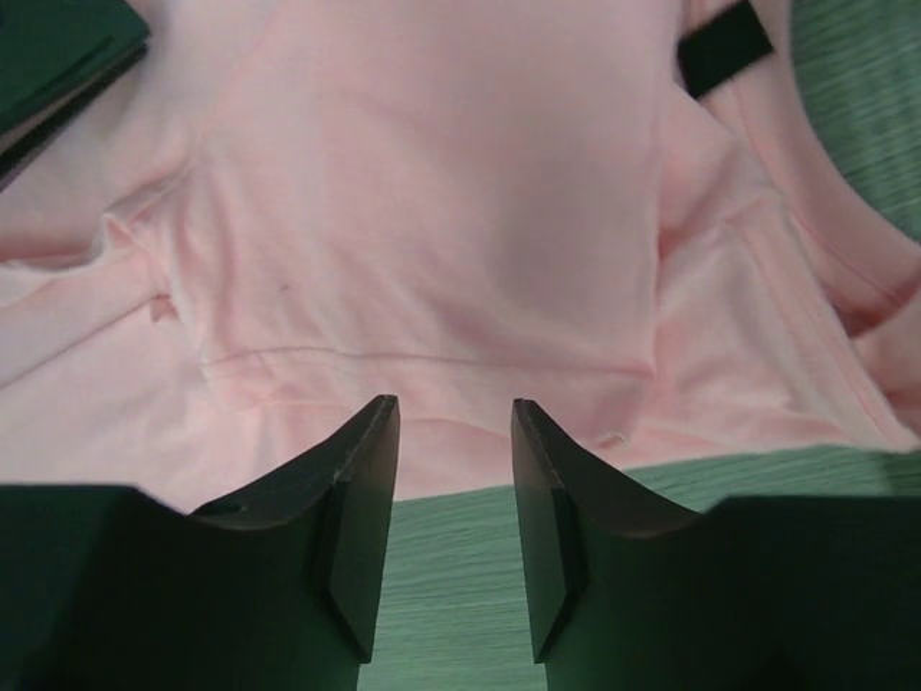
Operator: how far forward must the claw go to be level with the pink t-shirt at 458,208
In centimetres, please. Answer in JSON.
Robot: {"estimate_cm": 7.0}
